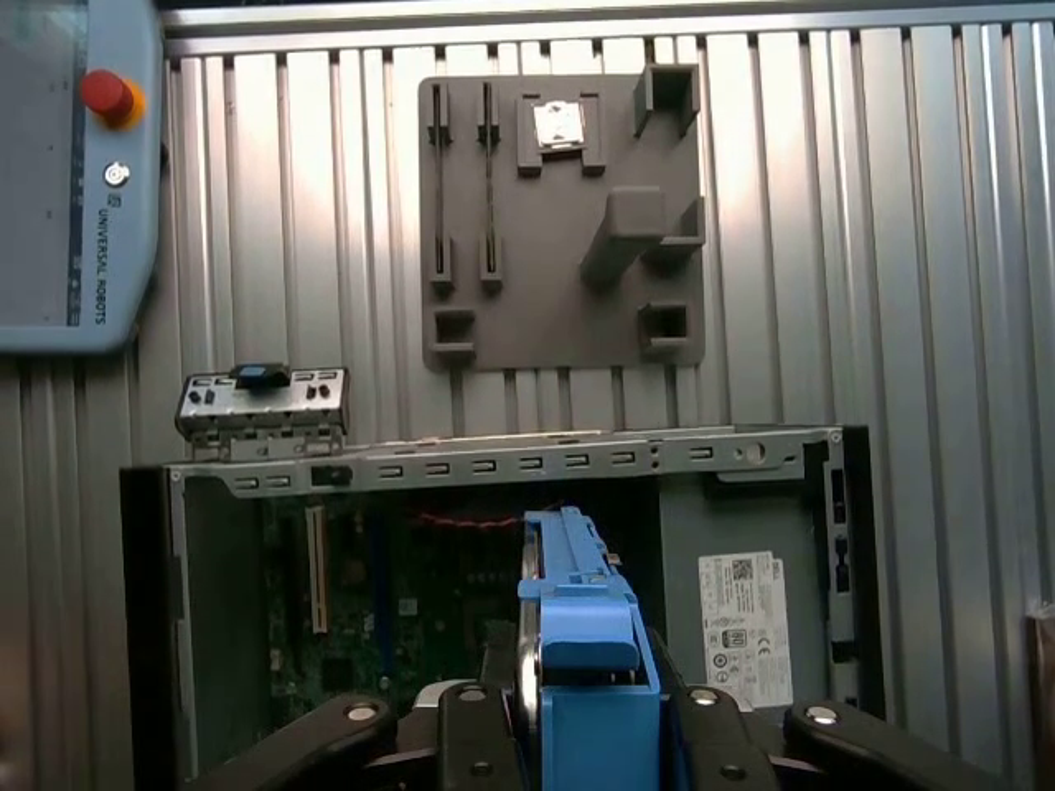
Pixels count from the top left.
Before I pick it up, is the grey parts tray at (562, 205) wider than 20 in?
Nope.
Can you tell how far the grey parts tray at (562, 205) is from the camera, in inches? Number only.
18.9
